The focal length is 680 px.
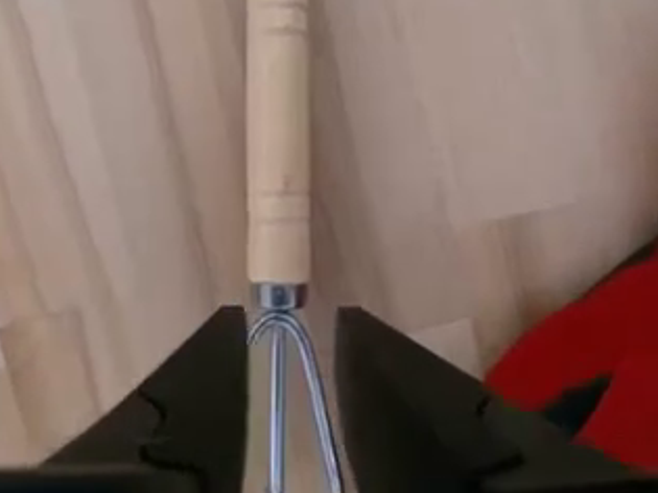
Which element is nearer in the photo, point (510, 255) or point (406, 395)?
point (406, 395)

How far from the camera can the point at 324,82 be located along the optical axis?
19.3 cm

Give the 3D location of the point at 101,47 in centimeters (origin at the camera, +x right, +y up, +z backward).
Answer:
(-6.6, 5.8, -18.6)

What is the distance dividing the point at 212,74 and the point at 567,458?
0.153 meters

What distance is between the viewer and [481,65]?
196 mm

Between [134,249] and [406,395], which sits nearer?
[406,395]

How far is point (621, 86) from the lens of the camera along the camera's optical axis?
0.656ft

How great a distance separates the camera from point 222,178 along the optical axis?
19.3cm

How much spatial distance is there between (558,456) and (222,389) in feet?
0.113

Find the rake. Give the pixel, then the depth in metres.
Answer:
(278,262), 0.177 metres

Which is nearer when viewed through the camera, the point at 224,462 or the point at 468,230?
the point at 224,462

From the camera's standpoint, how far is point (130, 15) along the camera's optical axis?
186mm

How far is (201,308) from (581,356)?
0.102 metres

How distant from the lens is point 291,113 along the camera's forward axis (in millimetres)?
178

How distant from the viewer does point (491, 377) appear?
196mm

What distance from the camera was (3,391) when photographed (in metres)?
0.195

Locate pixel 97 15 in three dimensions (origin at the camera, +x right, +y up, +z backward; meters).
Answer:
(-0.067, 0.066, -0.185)

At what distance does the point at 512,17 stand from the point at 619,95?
1.45 inches
